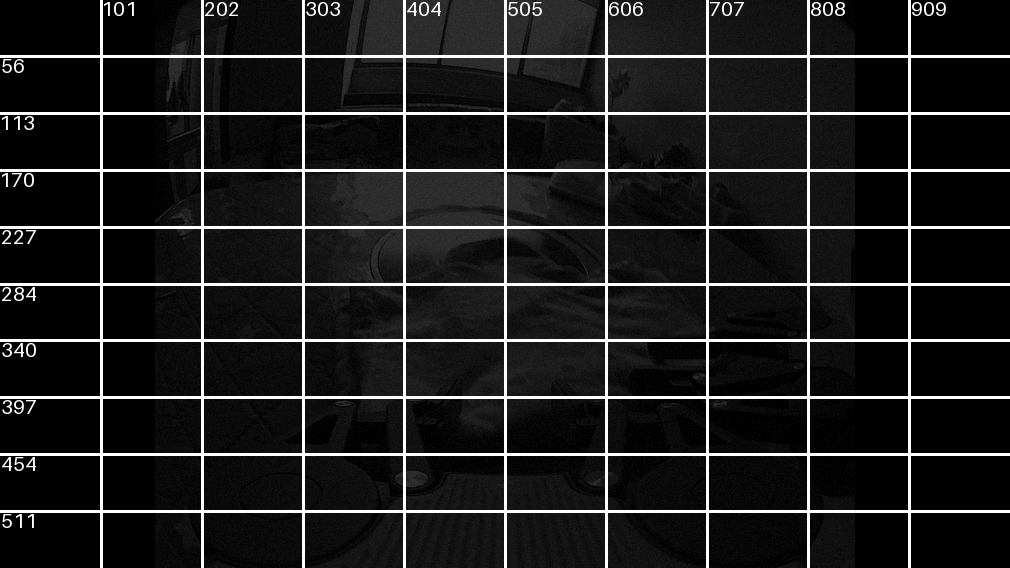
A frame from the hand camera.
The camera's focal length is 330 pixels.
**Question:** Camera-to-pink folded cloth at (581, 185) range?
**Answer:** 56.0 centimeters

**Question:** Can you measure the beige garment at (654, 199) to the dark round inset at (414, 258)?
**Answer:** 55.2 centimeters

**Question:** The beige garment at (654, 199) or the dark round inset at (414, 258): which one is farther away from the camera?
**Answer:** the beige garment

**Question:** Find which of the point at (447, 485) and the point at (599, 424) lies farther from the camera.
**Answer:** the point at (599, 424)

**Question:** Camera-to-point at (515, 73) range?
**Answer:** 233.1 centimeters

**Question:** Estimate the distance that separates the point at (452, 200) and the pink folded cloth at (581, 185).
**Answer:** 24.3 centimeters

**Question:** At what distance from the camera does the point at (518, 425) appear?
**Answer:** 16.5 centimeters

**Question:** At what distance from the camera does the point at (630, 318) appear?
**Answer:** 27.0 centimeters

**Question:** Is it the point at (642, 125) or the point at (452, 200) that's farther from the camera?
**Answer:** the point at (642, 125)

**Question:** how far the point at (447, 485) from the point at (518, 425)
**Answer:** 10.9 centimeters

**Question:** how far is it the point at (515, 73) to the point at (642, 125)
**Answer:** 120.8 centimeters

